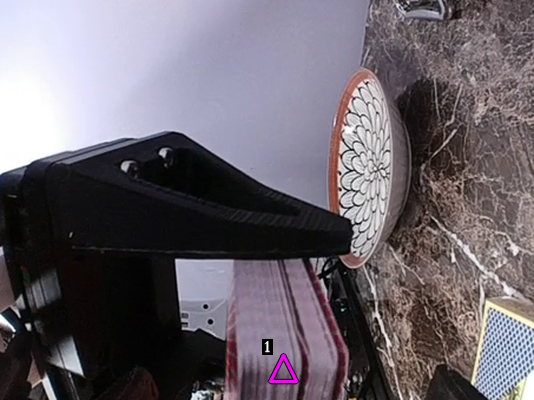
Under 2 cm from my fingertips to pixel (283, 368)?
No.
